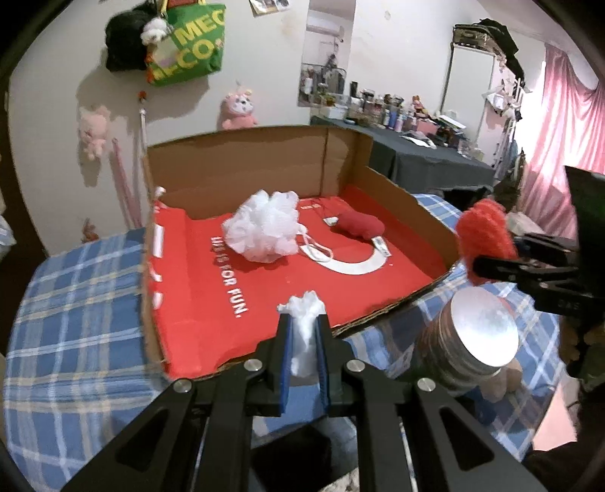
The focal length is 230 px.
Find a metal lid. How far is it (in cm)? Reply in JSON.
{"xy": [486, 327], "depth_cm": 9.5}
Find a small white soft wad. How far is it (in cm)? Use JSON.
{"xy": [305, 308], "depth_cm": 12.5}
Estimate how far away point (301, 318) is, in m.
0.119
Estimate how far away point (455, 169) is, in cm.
93.6
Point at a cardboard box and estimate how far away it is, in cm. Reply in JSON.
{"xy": [208, 175], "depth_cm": 30.4}
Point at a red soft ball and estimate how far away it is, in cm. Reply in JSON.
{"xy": [360, 224], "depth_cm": 33.5}
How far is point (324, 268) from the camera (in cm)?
29.0
